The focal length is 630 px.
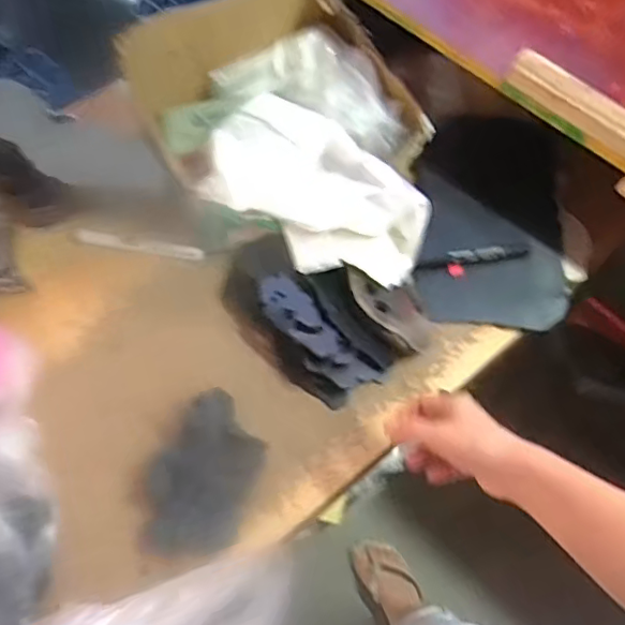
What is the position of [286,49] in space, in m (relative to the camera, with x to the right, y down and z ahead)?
(-0.035, -0.352, 0.837)

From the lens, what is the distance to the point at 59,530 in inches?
22.52

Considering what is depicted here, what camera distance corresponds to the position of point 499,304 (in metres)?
0.726

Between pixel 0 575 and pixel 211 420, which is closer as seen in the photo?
pixel 0 575

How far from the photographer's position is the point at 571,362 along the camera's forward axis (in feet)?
4.889

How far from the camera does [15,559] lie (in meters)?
0.513

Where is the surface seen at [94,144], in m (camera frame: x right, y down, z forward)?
(-0.257, -0.199, 0.735)

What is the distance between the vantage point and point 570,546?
444mm

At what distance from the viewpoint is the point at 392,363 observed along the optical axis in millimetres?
679

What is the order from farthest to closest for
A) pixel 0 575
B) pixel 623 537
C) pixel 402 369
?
pixel 402 369 > pixel 0 575 > pixel 623 537

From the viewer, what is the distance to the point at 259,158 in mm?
750

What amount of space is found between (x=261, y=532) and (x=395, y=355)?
0.229 m

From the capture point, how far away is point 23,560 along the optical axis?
1.702ft

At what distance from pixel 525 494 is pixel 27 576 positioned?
407 millimetres

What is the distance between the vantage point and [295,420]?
657 millimetres

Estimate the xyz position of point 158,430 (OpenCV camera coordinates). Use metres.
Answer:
(-0.162, 0.123, 0.653)

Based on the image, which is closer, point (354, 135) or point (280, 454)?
point (280, 454)

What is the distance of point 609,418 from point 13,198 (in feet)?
4.523

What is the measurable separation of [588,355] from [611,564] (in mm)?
1164

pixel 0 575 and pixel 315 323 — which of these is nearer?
pixel 0 575

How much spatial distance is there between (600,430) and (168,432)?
1235 mm

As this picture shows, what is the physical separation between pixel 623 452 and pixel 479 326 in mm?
1052

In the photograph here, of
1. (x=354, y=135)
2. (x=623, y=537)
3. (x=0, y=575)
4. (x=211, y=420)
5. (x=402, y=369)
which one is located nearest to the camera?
(x=623, y=537)
